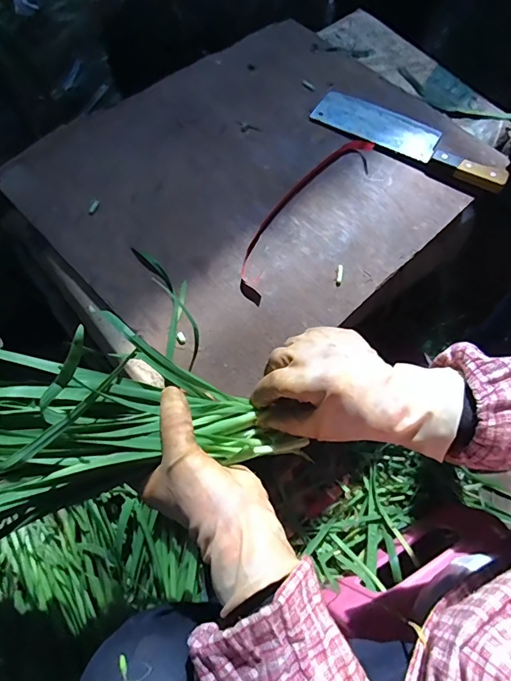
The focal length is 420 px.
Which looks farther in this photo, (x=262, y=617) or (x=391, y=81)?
(x=391, y=81)

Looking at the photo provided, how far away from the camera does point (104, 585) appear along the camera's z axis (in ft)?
1.602

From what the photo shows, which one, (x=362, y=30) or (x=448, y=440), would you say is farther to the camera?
(x=362, y=30)

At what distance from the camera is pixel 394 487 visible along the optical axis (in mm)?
704

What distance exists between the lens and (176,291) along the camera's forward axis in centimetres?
49.7

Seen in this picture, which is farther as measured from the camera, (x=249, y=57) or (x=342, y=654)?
(x=249, y=57)

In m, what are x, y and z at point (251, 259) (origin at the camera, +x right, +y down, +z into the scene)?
(-0.005, -0.098, 0.516)

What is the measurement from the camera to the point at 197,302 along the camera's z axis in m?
0.496

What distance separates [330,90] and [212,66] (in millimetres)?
180

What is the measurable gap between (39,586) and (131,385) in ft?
1.019

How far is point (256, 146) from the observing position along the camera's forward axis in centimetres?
58.5

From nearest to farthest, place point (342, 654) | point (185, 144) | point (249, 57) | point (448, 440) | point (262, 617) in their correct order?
point (262, 617)
point (342, 654)
point (448, 440)
point (185, 144)
point (249, 57)

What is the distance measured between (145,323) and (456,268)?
0.789 meters

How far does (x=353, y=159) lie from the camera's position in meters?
0.574

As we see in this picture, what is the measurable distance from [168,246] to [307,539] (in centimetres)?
48.7

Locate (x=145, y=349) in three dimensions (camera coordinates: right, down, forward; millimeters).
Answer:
(-88, 7, 338)

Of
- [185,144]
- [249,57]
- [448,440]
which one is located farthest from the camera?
[249,57]

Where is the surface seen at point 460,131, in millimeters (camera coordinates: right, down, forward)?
(284, -291, 598)

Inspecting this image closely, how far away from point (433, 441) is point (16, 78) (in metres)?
0.694

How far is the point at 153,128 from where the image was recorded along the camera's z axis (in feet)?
1.939

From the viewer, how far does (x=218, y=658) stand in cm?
25.5

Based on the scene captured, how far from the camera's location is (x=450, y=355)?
36.7 centimetres

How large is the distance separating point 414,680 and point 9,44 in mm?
842
